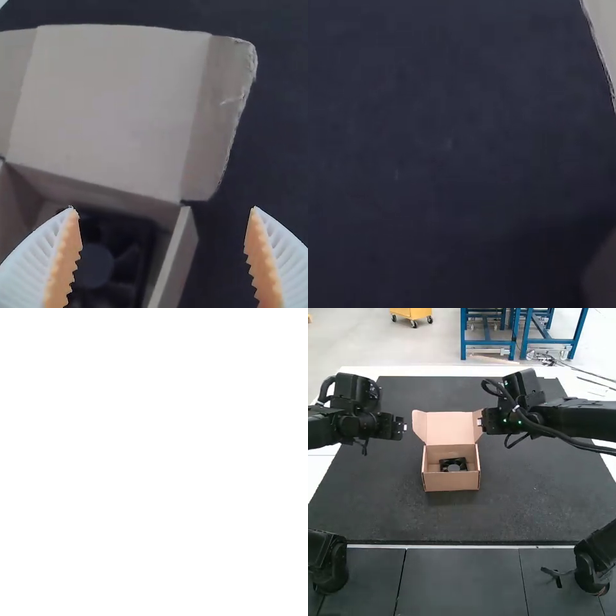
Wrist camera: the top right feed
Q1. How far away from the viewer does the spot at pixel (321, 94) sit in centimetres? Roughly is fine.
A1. It's about 37 centimetres away.

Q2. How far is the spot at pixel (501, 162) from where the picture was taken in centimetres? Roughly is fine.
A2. Its depth is about 35 centimetres.

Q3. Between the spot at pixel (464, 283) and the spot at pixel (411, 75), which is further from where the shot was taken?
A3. The spot at pixel (411, 75) is the farther one.

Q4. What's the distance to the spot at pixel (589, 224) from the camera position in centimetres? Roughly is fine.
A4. Its depth is about 33 centimetres.

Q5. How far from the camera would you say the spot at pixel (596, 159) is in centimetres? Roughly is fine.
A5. Around 35 centimetres.

